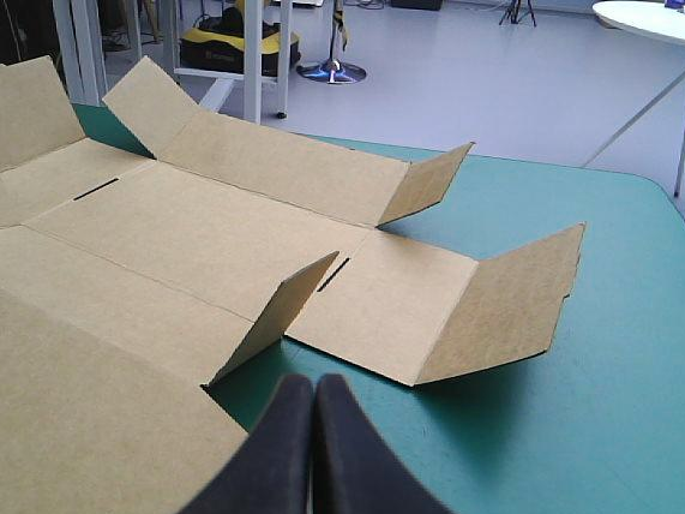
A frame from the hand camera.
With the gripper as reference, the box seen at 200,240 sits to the left.
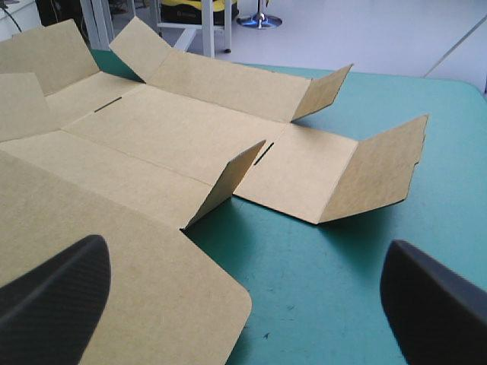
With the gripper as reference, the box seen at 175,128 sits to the left.
